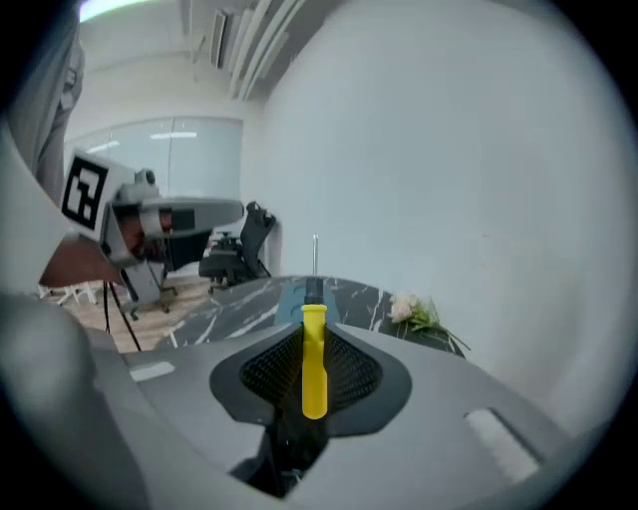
Input: Of the two, the point @ (x=294, y=293) and the screwdriver @ (x=313, y=363), which is closest to the camera? Return JSON.
Output: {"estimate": "screwdriver"}
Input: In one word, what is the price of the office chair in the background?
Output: Unknown
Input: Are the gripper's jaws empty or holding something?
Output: Holding something
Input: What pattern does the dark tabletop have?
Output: It has a marble-like pattern with white veins.
Input: the depth at point (x=239, y=174)? Answer in centimetres. Return JSON.
Output: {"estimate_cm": 202}
Input: does point (x=283, y=121) exceed 200 cm in distance from the camera
Return JSON.
Output: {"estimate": false}
Input: Is the distance from the camera to point (x=229, y=135) smaller than the distance from the camera to point (x=443, y=179)? Return JSON.
Output: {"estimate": false}
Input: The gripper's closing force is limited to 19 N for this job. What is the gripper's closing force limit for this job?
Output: 19 N
